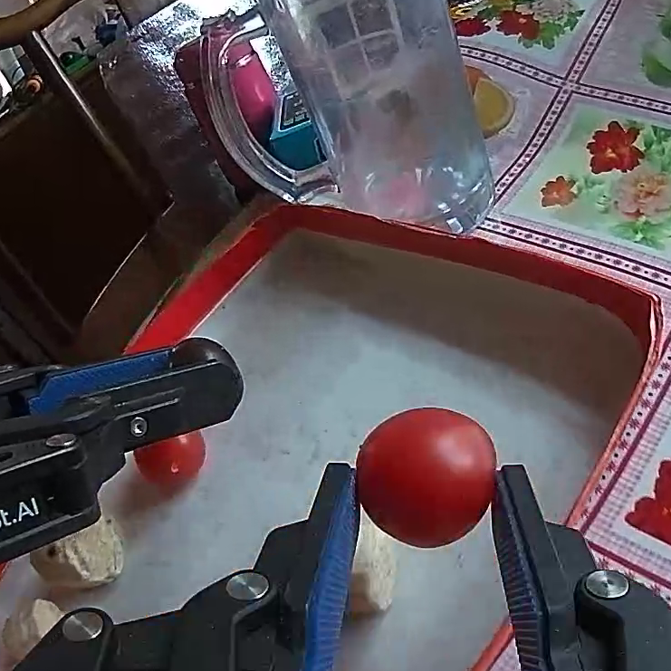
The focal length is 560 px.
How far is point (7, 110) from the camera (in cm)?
82.6
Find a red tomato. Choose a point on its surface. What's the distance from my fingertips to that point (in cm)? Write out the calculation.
Where the fingertips would meet: at (424, 489), depth: about 12.9 cm
Red tomato: at (429, 463), depth: about 11.2 cm
Forward = object depth - fingertip depth = 11.2 - 12.9 = -1.7 cm
Right of the fingertips: about 0.1 cm
Down from the fingertips: about -1.1 cm
Total distance = sqrt(forward^2 + right^2 + down^2) = sqrt((-1.7)^2 + 0.1^2 + (-1.1)^2) = 2.0 cm
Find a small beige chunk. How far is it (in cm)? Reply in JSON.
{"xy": [87, 557], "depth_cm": 17.7}
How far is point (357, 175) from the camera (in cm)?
26.3
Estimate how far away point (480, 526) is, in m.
0.175
